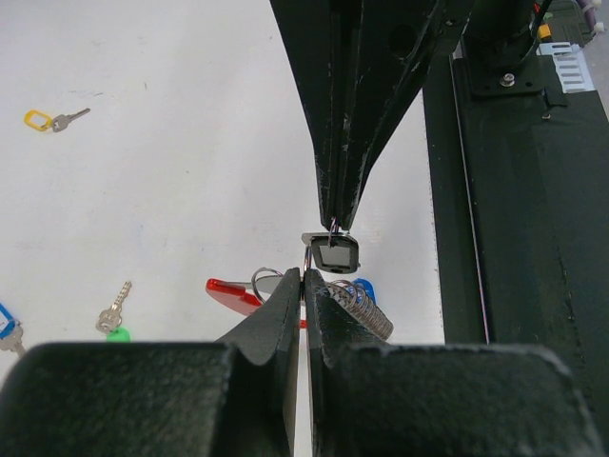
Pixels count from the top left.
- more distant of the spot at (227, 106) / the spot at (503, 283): The spot at (227, 106).
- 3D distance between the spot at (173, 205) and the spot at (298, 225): 14.1 cm.
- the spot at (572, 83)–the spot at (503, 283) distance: 23.3 cm.
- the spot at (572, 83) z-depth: 37.8 cm.
